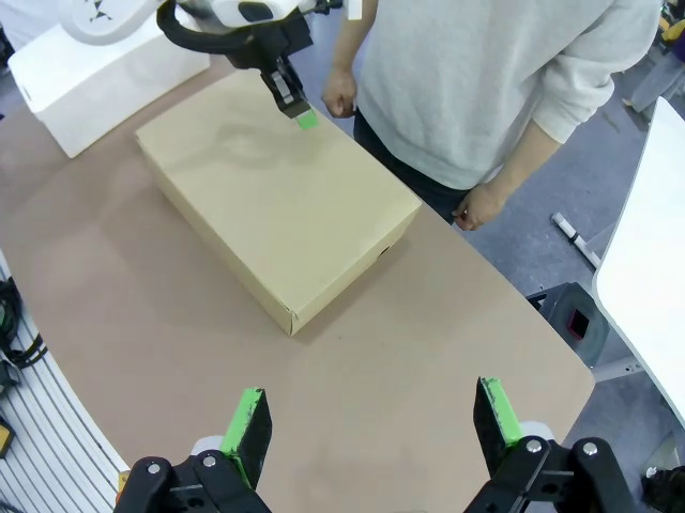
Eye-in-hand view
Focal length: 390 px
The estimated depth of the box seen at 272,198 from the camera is 0.43 metres.
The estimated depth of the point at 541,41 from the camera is 0.37 metres.
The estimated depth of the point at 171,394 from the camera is 0.46 metres.
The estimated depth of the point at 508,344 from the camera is 0.50 metres.
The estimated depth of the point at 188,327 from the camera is 0.49 metres.
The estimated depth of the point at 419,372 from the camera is 0.48 metres.
